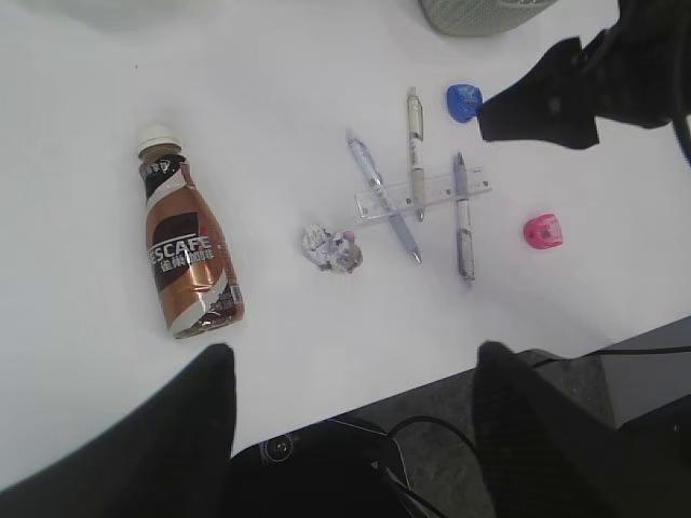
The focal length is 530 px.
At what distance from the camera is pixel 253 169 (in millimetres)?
487

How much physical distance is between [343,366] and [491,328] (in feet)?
0.563

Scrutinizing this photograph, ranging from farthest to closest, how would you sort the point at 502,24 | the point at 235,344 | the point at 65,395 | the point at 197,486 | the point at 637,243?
1. the point at 637,243
2. the point at 502,24
3. the point at 235,344
4. the point at 65,395
5. the point at 197,486

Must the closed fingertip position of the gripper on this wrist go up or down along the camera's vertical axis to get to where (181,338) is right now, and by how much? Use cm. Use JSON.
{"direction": "down", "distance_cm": 4.6}

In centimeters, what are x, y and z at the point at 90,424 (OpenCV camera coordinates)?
(-18.7, 13.4, 39.0)

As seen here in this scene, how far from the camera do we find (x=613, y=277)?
0.640 meters

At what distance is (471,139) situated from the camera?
1.972 feet

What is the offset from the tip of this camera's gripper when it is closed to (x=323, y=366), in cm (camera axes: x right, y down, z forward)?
(-2.3, 7.9, 35.0)

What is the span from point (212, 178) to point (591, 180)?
46.5 cm

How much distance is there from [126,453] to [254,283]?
1.277 feet

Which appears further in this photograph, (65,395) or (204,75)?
(204,75)

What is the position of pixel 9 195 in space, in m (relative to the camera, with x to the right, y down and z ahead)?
(-0.254, -0.034, 0.403)

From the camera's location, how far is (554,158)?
0.646 meters

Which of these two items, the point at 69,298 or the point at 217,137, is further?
the point at 217,137

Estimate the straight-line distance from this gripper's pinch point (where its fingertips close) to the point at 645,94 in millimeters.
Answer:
221

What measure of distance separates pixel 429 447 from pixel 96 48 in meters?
1.271

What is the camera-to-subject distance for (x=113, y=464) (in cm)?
7.3

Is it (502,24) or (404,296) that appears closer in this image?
(404,296)

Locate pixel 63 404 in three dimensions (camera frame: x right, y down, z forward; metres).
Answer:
(-0.204, 0.117, 0.386)

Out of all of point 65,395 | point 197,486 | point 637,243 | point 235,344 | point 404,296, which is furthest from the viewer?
point 637,243

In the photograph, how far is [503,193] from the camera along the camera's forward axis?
1.974 feet

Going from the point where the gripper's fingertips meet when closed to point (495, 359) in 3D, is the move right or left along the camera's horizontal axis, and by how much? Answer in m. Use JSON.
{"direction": "right", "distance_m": 0.028}

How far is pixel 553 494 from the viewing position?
8.0 cm

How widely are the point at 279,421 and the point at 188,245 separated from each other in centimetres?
16.8

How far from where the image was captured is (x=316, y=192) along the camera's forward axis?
1.664ft

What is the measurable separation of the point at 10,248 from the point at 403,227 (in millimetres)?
333

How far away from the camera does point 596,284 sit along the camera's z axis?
0.626 metres
